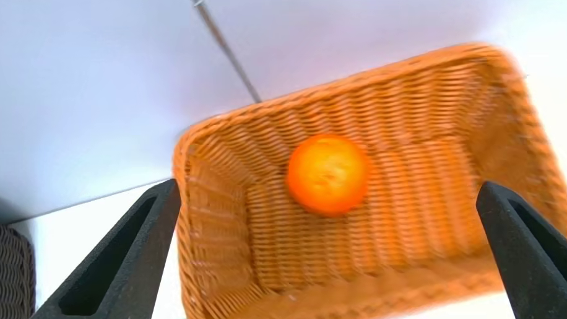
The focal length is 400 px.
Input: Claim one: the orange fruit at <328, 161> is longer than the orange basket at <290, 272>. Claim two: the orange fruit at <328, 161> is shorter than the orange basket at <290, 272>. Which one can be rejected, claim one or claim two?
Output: claim one
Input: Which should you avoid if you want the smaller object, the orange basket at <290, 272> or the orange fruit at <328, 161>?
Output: the orange basket
